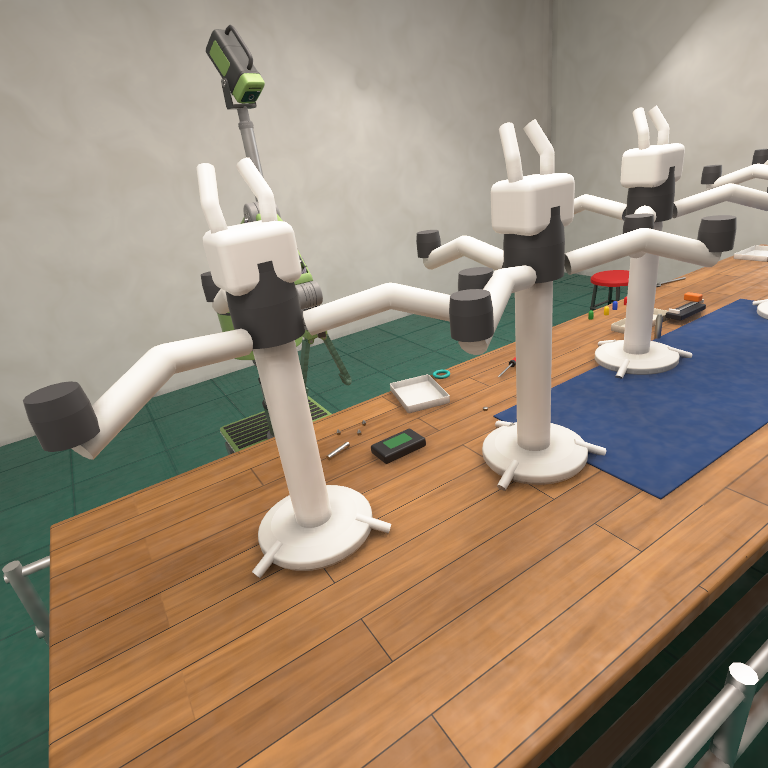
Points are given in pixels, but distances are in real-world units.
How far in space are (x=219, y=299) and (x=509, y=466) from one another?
96.9 centimetres

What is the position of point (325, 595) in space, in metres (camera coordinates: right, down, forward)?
(-0.140, 0.505, 1.186)

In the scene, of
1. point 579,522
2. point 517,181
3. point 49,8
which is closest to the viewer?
point 517,181

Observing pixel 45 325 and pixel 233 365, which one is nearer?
pixel 45 325

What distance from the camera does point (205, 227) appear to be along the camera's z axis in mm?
4260

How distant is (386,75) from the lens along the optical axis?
4709 millimetres

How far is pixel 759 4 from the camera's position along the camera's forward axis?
13.200 ft

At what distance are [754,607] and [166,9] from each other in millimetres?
4912

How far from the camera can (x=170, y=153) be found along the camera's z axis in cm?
396.1

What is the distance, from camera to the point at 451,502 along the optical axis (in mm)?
1434

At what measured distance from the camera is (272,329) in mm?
1074

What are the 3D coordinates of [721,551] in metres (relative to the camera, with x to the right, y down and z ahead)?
(0.784, 0.389, 1.155)

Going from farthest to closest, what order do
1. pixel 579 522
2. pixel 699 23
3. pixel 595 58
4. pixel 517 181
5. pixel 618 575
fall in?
pixel 595 58 > pixel 699 23 > pixel 579 522 > pixel 517 181 > pixel 618 575

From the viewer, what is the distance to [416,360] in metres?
4.448

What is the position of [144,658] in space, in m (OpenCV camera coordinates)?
(-0.526, 0.603, 1.092)

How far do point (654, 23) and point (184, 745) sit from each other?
6278mm

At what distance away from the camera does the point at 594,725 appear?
1.572 meters

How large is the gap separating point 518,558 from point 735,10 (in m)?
5.306

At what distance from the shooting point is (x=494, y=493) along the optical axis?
144.6cm

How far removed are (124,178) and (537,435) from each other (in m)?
3.828

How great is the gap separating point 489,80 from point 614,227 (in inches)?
84.05

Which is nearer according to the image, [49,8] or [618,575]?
[618,575]

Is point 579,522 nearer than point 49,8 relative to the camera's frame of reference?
Yes
